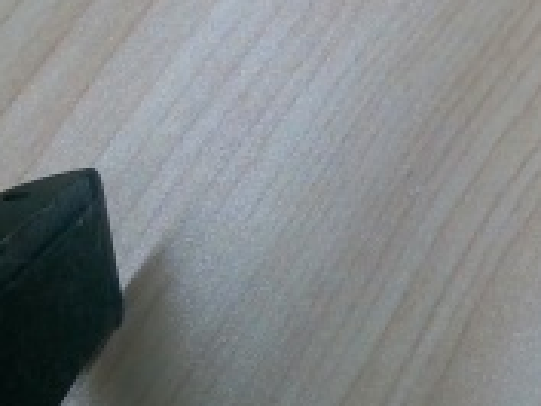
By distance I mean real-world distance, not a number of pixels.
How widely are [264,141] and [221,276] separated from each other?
2.3 centimetres

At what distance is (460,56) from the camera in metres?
0.109

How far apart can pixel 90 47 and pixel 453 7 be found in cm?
6.3

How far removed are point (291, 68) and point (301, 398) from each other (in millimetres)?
54

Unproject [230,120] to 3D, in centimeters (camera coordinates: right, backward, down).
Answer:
(-0.6, -11.1, -1.3)

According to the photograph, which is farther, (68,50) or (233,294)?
(68,50)

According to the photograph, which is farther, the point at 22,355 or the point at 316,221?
the point at 316,221

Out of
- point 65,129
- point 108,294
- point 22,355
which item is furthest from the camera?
point 65,129

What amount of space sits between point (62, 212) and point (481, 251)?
5.6cm

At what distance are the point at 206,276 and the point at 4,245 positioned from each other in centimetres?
3.6

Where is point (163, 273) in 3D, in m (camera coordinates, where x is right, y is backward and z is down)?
(-0.015, -0.102, 0.010)

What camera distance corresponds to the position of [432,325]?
0.092 meters

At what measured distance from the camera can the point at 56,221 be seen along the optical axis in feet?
0.255

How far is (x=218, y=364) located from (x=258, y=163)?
3.2 cm

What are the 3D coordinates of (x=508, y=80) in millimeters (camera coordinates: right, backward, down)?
(40, -105, -20)

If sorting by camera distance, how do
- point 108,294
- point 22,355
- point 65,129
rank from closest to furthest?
1. point 22,355
2. point 108,294
3. point 65,129

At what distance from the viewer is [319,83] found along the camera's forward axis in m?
0.111

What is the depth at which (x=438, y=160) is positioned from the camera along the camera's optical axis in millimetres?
102

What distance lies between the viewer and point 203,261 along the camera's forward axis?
0.102m

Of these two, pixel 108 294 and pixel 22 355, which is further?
pixel 108 294

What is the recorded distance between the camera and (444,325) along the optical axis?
9.2cm

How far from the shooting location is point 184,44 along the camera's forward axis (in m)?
0.118

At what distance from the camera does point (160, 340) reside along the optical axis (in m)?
0.098
